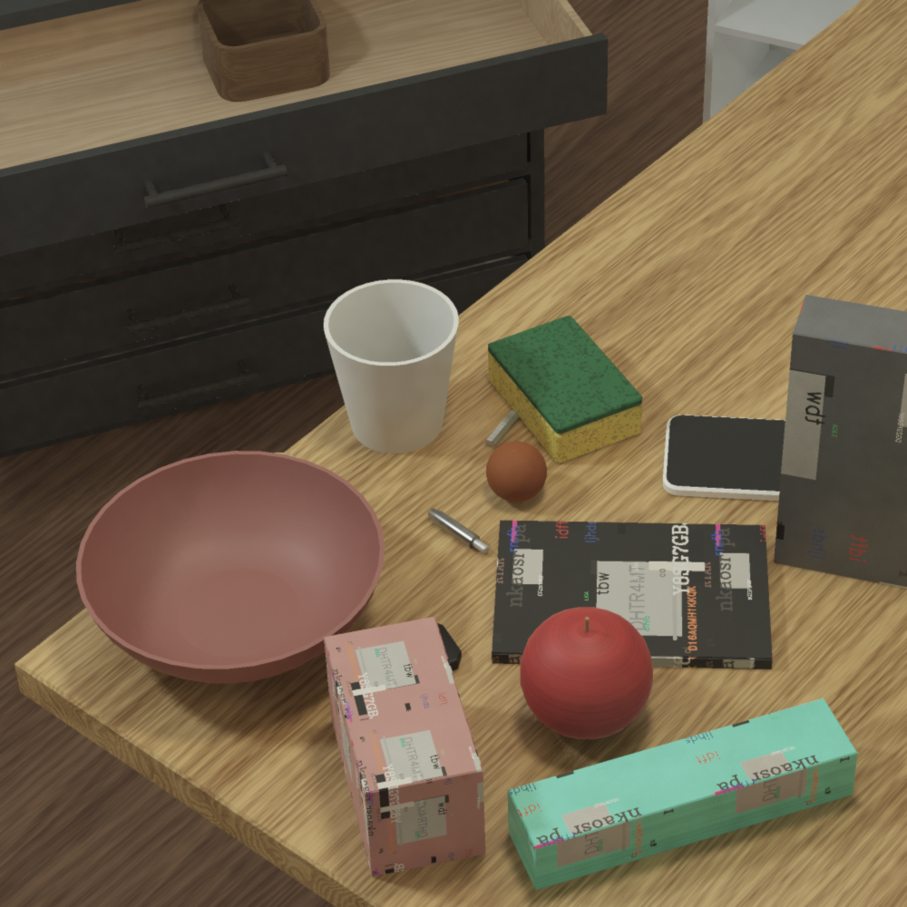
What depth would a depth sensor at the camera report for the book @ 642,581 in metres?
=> The book @ 642,581 sits about 1.54 meters away.
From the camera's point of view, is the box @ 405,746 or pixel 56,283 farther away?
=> Pixel 56,283 is deeper.
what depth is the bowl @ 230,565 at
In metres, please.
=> I'd estimate 1.57 meters.
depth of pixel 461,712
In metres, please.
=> Looks like 1.38 meters.
